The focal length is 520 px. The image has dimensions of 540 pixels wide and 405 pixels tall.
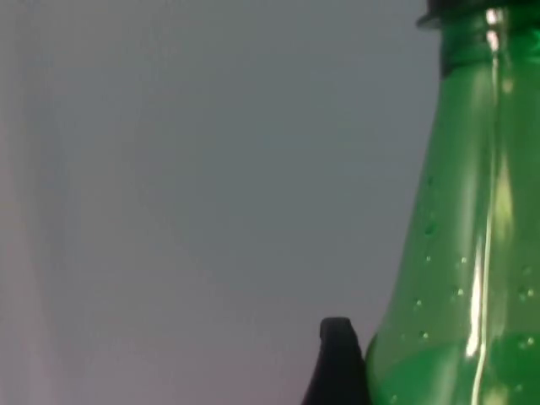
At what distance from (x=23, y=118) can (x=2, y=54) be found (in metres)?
0.035

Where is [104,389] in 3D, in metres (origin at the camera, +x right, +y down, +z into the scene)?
(-0.120, 0.126, 0.370)

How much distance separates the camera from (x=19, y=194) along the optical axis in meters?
0.312

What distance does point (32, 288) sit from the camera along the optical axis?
1.099 feet

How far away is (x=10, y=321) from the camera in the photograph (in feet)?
1.112

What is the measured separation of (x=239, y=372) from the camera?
0.373 metres

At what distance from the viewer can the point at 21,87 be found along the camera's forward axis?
29.1 cm

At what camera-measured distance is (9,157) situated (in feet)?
0.993

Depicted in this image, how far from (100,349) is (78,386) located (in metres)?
0.033

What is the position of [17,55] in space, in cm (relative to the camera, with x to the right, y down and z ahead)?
(-14.0, -8.5, 28.5)

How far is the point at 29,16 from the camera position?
280 mm

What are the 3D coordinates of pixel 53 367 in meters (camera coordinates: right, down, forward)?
(-0.151, 0.107, 0.360)

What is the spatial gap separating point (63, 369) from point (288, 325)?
15.9 cm

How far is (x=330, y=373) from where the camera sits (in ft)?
0.290

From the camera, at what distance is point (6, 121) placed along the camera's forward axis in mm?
295
